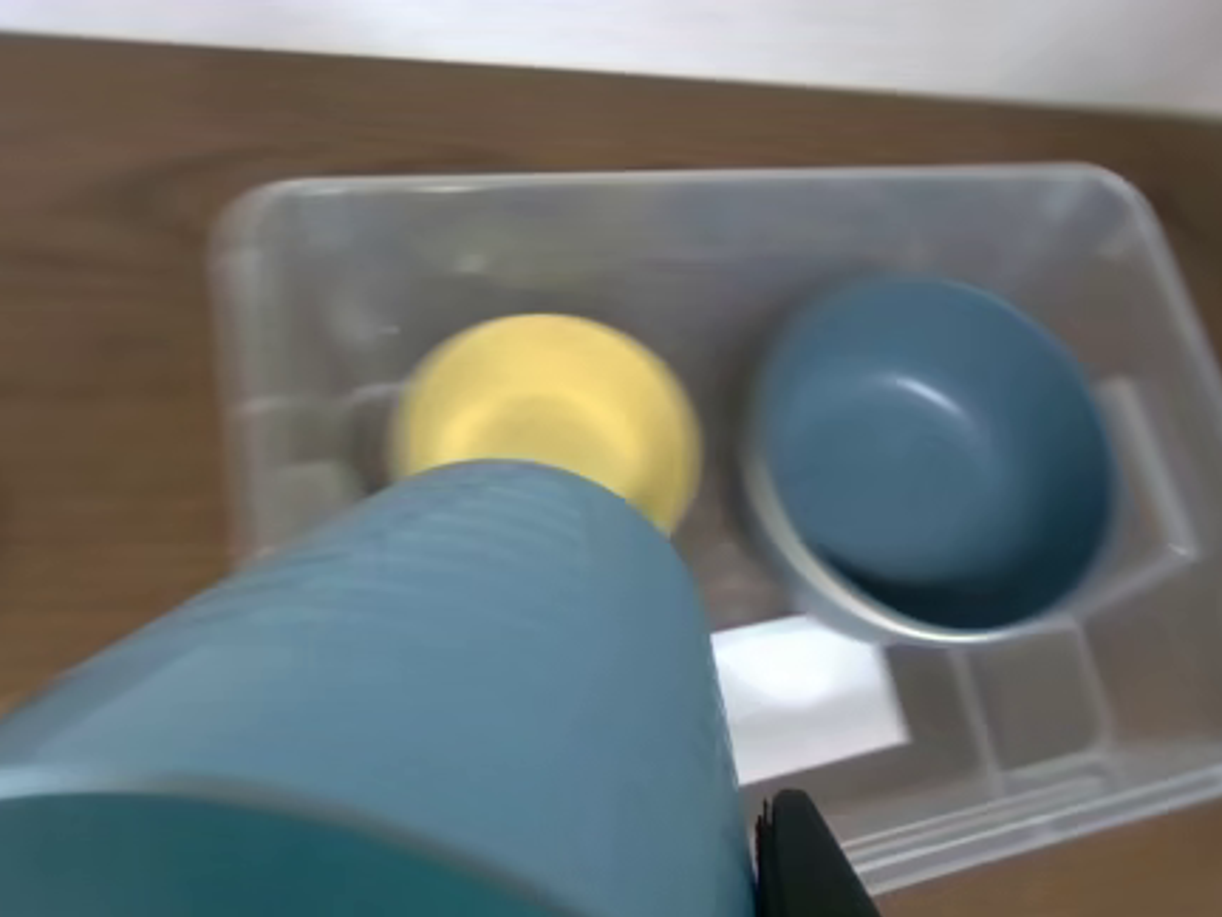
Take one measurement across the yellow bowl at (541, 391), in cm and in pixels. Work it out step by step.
Real size ≈ 12.3 cm
Edges: (412, 382), (700, 440)
Size in the image = √((700 − 412)² + (440 − 382)²) = 294 px
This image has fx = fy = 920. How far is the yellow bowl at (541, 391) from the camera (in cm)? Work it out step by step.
Distance = focal length × real size / size in the image = 920 × 12.3 / 294 = 38.5 cm
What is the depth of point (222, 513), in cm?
40.5
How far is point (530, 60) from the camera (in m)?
0.526
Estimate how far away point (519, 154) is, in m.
0.508
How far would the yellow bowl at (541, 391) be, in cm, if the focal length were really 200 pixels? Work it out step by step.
Distance = focal length × real size / size in the image = 200 × 12.3 / 294 = 8.4 cm
